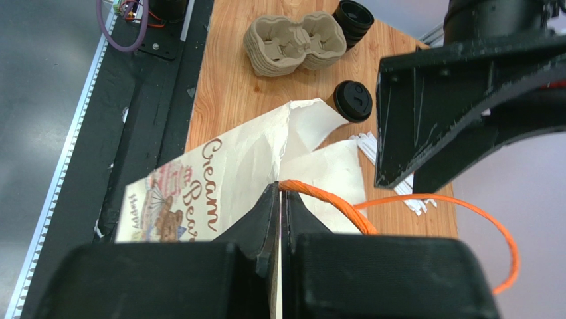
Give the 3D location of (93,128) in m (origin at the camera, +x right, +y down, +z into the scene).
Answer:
(-0.284, -0.044, 0.433)

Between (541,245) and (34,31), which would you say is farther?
(541,245)

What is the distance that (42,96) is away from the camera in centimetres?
41.6

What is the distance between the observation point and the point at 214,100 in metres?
0.54

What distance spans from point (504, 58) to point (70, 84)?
1.735 ft

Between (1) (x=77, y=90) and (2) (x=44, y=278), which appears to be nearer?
(2) (x=44, y=278)

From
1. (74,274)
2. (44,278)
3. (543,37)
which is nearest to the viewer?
(74,274)

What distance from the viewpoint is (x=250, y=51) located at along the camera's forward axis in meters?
0.54

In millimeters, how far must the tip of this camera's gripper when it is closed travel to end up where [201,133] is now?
394

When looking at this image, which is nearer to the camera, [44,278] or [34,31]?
[44,278]

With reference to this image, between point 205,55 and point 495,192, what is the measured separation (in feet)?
2.40

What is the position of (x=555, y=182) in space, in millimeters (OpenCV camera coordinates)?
(570, 52, 586)

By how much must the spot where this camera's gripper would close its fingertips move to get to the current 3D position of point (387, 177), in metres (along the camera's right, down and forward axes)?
(0.074, -0.004, 0.044)

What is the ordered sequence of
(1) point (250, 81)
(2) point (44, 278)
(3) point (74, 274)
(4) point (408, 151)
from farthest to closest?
(1) point (250, 81) → (2) point (44, 278) → (4) point (408, 151) → (3) point (74, 274)

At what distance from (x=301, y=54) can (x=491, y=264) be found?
642mm

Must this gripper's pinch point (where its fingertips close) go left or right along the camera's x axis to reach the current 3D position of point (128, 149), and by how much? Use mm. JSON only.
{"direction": "left", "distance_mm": 238}

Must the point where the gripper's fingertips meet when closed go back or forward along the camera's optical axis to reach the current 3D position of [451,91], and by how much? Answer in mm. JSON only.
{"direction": "forward", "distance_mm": 21}

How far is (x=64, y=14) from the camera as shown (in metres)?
0.46

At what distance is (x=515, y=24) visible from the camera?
0.18m

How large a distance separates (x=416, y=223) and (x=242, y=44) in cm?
57.2

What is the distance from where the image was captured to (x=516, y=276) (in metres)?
0.61

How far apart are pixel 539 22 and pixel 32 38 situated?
0.60m

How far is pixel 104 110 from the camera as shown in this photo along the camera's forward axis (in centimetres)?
44.6

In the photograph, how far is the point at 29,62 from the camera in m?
0.42

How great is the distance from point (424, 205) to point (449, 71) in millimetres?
623

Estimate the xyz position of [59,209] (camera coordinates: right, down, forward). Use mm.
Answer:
(-303, 72, 390)

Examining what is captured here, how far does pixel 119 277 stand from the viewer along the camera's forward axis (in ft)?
0.10
